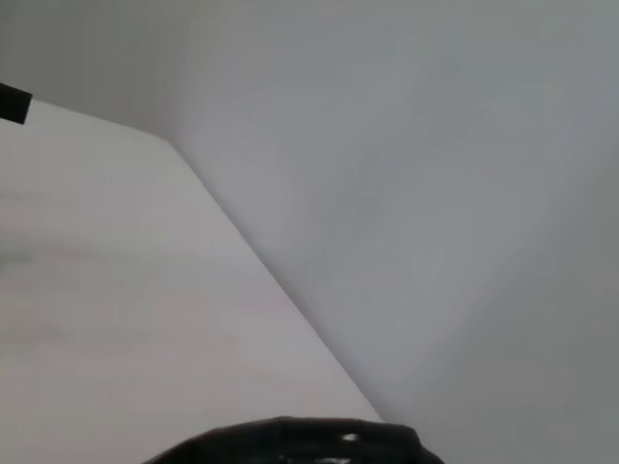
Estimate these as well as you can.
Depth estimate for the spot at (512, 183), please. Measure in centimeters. around 47 centimeters
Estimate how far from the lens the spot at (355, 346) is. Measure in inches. around 22 inches
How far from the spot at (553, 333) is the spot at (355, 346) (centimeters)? around 17 centimeters
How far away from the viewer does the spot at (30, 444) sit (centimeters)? around 34 centimeters
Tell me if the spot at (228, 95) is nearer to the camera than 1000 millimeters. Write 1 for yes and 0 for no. 1
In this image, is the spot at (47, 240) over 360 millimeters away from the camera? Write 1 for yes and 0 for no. 1
